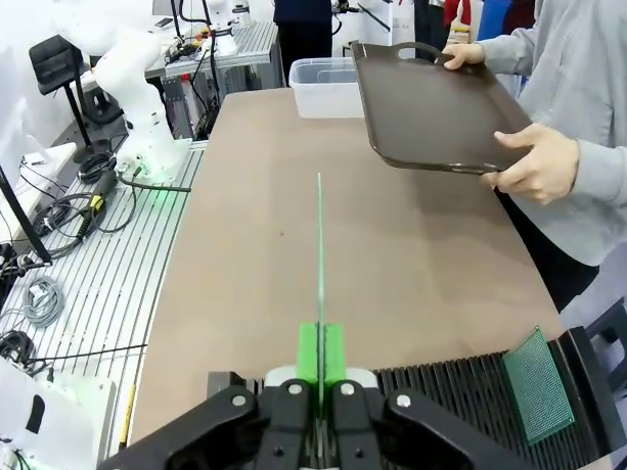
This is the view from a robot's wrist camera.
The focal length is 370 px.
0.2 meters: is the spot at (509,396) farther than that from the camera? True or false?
true
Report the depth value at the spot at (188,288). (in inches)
20.7 inches
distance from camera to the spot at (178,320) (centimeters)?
48.5 centimeters
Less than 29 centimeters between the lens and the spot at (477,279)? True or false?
false
